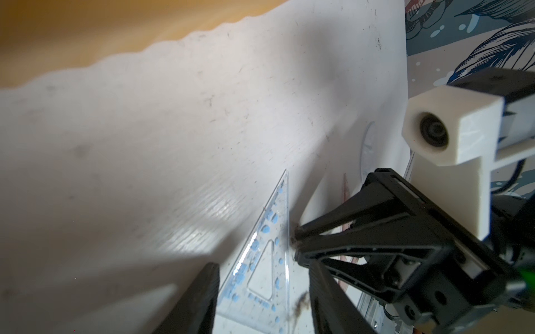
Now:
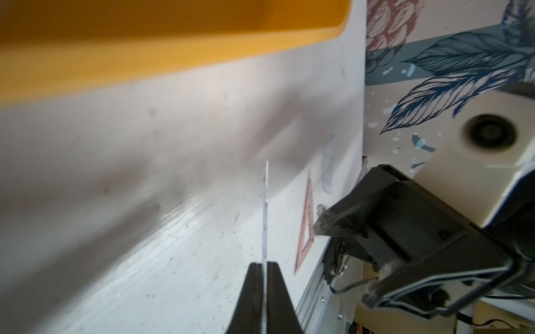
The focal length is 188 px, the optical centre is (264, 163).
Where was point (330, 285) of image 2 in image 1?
[384, 307]
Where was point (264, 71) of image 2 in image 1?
[268, 57]
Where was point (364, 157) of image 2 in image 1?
hidden
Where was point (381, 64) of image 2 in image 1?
[427, 25]
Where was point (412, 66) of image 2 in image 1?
[474, 17]
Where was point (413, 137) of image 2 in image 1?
hidden
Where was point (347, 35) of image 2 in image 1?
out of view
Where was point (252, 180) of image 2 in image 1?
[267, 206]
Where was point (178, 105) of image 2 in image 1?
[133, 128]
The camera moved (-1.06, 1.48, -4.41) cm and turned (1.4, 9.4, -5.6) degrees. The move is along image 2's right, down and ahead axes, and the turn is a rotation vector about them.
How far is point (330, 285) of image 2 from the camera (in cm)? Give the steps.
In image 1: (384, 307)
Lens distortion: small, but non-square pixels can throw off triangulation
Estimated depth: about 37.4 cm
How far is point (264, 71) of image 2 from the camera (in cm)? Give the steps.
In image 1: (268, 57)
Lens distortion: small, but non-square pixels can throw off triangulation
Estimated depth: about 16.4 cm
